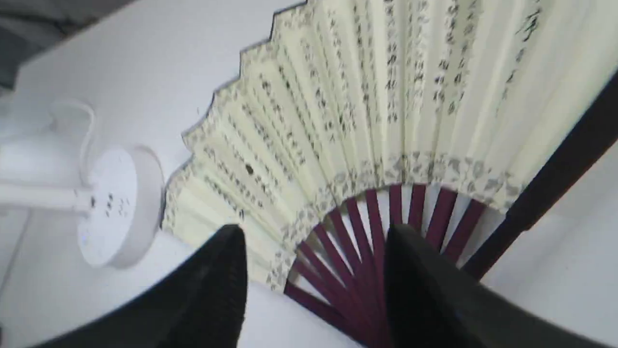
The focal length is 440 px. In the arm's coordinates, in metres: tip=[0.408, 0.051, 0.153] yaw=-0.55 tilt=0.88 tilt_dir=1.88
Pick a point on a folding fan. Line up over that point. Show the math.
Folding fan: at (391, 98)
Where the gripper would land: (503, 249)
Error right in the image ≈ -0.078 m
Error up in the image ≈ 0.102 m
Image right, in the arm's axes = (cos(yaw), sin(yaw)) = (cos(-0.55), sin(-0.55)) = (0.853, -0.523)
Image up, in the arm's axes = (-sin(yaw), cos(yaw)) = (0.523, 0.853)
Move = error right × image right + error up × image up = -0.078 × (0.853, -0.523) + 0.102 × (0.523, 0.853) = (-0.013, 0.128) m
New position = tip + move = (0.408, 0.051) + (-0.013, 0.128) = (0.395, 0.179) m
Length of the move = √((-0.013)² + 0.128²) = 0.129 m
Lined up already (within 0.02 m)? 0.129 ≥ 0.02, so no
